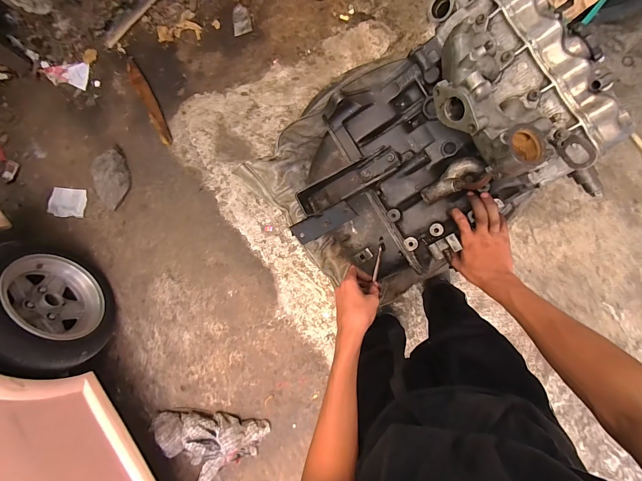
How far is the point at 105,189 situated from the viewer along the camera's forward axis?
1283 mm

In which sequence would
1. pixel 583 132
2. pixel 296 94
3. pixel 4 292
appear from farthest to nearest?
pixel 296 94 > pixel 4 292 > pixel 583 132

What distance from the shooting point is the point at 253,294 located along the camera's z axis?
1.279 metres

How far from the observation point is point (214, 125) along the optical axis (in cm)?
132.5

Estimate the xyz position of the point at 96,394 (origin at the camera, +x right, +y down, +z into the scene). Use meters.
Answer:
(-0.812, 0.558, 1.087)

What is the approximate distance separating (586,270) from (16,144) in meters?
2.514

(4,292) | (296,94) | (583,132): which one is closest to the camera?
(583,132)

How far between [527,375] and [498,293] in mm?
161

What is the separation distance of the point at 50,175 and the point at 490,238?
1.857m

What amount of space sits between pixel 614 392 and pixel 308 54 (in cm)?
140.3

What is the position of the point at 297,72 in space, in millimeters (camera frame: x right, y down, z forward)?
(-102, -725, 1291)

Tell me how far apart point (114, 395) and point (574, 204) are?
207.7 centimetres

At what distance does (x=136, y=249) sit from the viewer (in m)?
1.346

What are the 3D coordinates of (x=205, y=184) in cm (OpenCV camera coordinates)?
(-51.9, -25.0, 134.4)

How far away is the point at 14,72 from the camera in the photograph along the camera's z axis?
141.9 cm

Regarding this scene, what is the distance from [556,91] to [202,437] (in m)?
1.536

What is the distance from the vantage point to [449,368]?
489mm

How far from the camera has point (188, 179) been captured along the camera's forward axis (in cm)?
134.4

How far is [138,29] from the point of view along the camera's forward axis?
1300mm

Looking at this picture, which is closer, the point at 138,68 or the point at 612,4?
the point at 612,4

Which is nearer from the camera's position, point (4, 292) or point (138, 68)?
point (4, 292)

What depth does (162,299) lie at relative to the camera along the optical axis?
132.6cm

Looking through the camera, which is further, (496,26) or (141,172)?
(141,172)
